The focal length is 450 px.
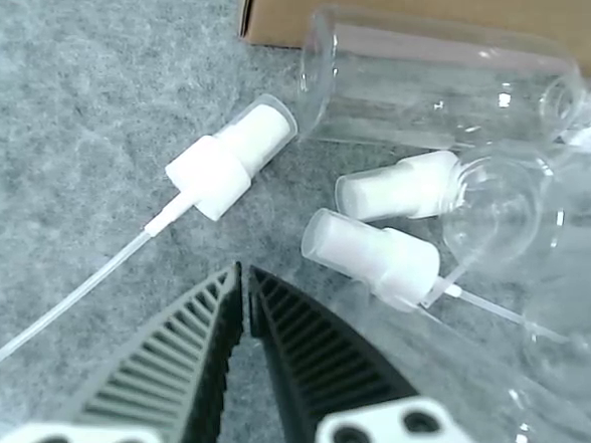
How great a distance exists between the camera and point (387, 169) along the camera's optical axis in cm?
16.9

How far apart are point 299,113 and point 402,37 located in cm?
4.6

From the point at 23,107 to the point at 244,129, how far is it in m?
0.078

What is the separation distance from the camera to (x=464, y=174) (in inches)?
6.80

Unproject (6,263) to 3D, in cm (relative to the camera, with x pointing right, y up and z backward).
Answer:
(-9.2, -1.3, -14.4)

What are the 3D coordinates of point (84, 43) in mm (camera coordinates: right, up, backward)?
(-79, 67, -170)

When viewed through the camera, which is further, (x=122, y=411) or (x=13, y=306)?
(x=13, y=306)

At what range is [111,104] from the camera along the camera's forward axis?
0.166m

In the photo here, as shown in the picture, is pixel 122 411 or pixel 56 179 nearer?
pixel 122 411

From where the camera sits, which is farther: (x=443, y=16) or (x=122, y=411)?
(x=443, y=16)

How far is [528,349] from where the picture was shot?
0.172 meters

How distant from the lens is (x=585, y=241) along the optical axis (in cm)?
18.6

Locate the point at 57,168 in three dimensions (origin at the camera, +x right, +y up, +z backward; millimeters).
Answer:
(-82, 18, -156)

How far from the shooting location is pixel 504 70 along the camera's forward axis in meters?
0.166

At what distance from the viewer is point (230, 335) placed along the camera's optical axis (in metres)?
0.118

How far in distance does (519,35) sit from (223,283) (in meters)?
0.137

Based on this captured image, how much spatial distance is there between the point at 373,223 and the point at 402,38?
0.066m

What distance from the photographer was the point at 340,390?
87 mm

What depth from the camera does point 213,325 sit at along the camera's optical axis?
4.16 inches

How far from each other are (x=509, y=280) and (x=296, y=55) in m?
0.123

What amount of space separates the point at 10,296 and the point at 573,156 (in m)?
0.216
